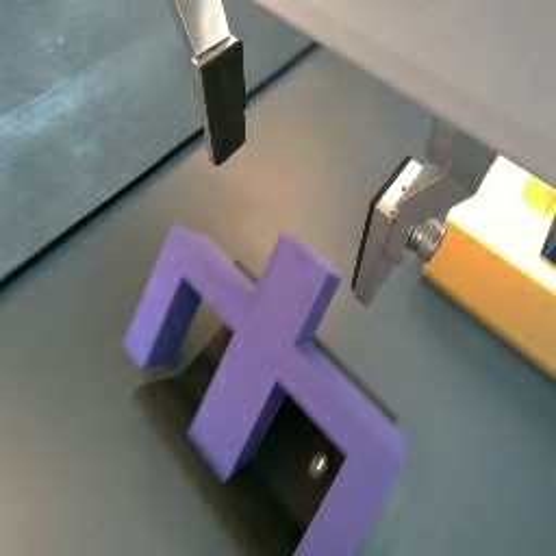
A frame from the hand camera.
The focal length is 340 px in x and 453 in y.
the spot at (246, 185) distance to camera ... 0.327 m.
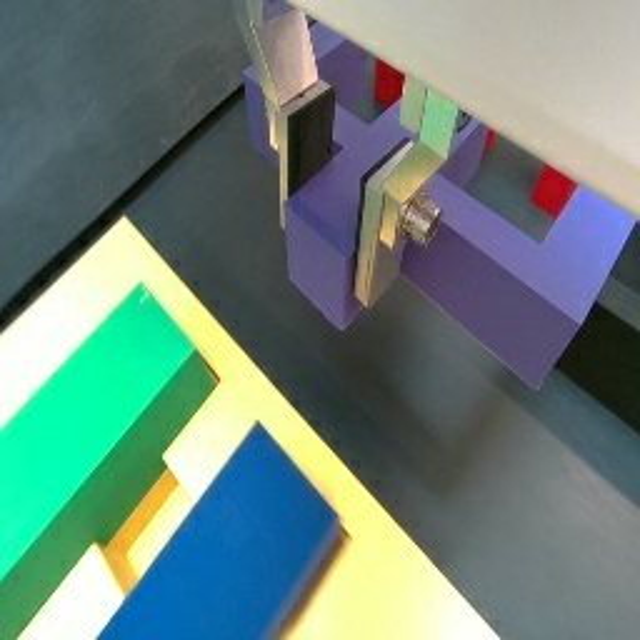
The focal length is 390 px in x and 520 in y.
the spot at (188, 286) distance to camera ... 0.261 m.
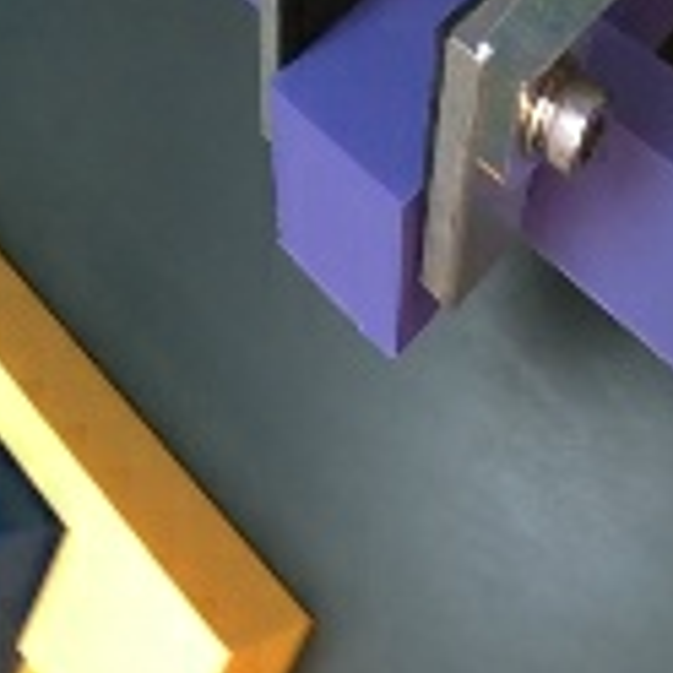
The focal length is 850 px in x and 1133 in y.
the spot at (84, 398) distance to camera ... 0.288 m.
